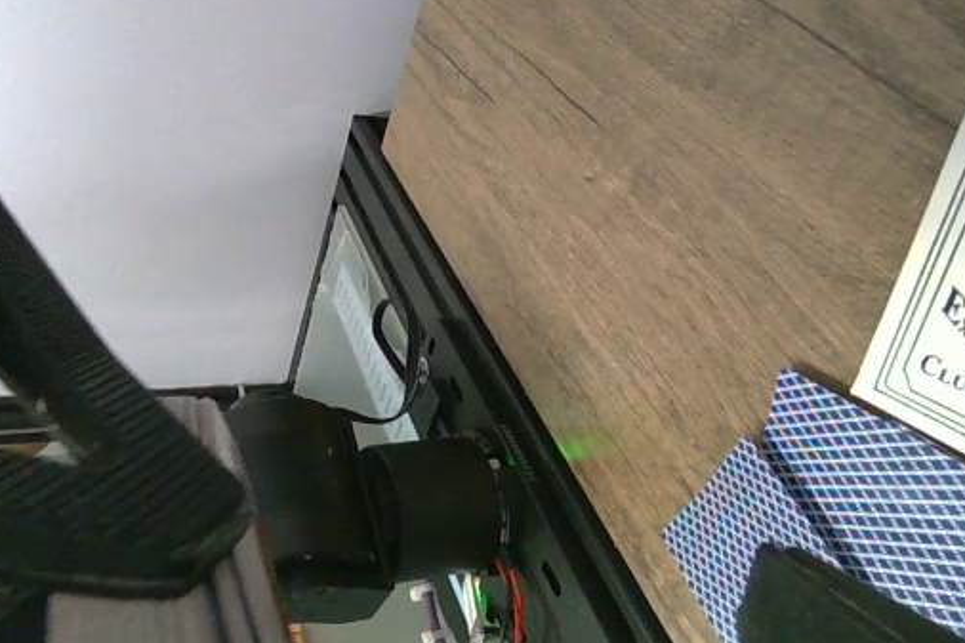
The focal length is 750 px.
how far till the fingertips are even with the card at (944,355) 72 millimeters from the fingertips.
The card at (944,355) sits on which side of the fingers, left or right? That's right.
